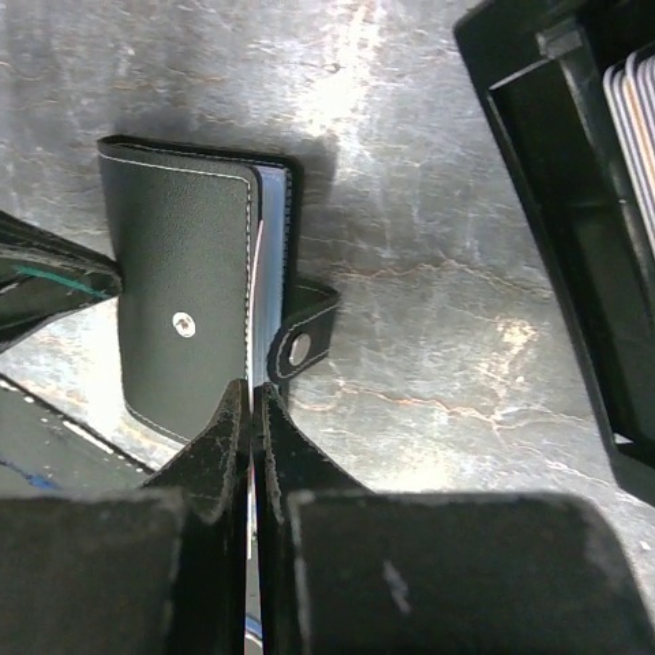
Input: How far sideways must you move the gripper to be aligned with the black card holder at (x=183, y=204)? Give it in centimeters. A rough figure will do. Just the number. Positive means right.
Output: -2
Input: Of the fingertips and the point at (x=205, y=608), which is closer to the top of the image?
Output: the fingertips
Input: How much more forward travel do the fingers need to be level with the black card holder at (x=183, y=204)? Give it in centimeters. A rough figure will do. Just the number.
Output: 5
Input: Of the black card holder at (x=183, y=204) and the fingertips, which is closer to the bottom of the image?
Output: the fingertips
